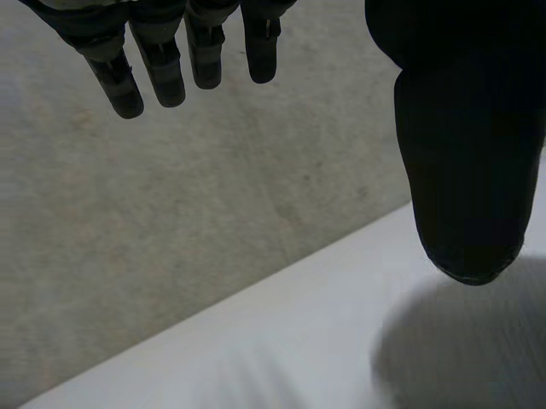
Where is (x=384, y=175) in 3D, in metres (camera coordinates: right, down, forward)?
(0.253, -0.074, 0.765)

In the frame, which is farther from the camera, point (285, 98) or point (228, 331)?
point (285, 98)

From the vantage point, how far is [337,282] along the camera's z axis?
0.563 metres

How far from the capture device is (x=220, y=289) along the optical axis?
65.5 cm

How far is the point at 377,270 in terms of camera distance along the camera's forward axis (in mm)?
553

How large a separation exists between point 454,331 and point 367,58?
598 mm

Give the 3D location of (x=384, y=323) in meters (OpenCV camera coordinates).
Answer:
(0.142, 0.150, 0.429)

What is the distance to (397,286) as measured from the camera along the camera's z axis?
494mm

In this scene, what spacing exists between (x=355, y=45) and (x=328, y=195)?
1.105 ft

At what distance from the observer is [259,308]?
571 millimetres

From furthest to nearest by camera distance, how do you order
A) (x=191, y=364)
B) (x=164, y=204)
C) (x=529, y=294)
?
1. (x=164, y=204)
2. (x=191, y=364)
3. (x=529, y=294)

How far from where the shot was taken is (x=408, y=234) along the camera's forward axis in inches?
25.19

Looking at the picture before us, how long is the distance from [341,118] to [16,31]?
603 millimetres

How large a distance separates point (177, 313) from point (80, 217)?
24.4 centimetres

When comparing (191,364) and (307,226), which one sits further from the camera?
(307,226)

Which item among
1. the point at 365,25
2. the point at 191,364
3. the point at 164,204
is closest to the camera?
the point at 191,364

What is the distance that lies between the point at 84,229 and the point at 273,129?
0.397 m

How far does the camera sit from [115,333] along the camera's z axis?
0.600 m

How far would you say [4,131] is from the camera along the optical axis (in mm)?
542

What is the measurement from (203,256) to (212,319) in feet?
0.392

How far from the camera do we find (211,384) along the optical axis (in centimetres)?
42.3

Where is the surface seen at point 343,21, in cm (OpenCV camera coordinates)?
(15.1, -40.4, 72.2)

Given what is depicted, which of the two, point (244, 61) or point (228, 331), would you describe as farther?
point (244, 61)
